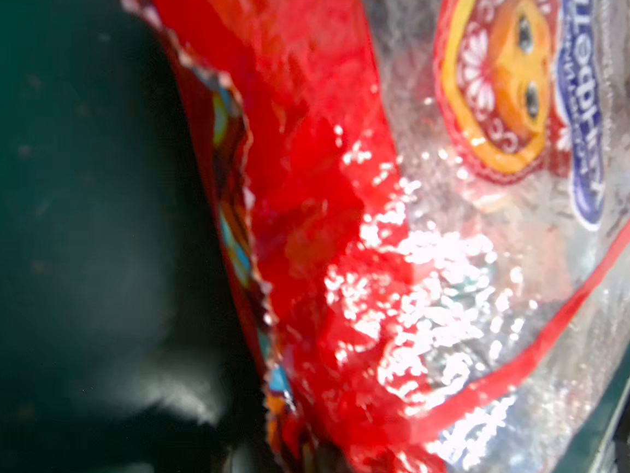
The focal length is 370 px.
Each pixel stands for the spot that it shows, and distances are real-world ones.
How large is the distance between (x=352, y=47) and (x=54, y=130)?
2.16 inches

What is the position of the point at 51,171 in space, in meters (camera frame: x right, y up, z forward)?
(-0.049, 0.011, 0.064)

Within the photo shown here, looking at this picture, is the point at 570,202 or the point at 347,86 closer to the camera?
the point at 347,86

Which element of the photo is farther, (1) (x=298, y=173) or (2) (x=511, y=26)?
(2) (x=511, y=26)

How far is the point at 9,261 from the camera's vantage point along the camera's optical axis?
0.196ft

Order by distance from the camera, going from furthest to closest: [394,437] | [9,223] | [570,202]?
1. [570,202]
2. [394,437]
3. [9,223]

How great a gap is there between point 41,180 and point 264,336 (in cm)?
5.1

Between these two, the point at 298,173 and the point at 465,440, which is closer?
the point at 298,173

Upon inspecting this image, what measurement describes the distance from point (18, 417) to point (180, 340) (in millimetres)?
33

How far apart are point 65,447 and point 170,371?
24 mm

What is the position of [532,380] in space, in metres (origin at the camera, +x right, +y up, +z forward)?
(0.059, -0.038, 0.107)

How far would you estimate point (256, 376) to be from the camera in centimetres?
9.6

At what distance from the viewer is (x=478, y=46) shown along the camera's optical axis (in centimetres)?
8.1

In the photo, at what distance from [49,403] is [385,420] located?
0.224ft

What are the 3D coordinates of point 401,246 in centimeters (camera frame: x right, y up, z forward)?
(1.6, -0.2, 7.3)

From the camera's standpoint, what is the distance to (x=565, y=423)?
0.423ft

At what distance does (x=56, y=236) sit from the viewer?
0.211ft

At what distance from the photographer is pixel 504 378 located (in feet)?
0.32

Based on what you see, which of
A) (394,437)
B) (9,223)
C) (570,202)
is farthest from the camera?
(570,202)

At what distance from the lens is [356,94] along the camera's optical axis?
0.07 meters

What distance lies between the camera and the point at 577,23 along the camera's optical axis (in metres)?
0.11

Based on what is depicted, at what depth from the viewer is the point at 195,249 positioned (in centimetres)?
8.3

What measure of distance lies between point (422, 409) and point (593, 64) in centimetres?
10.0
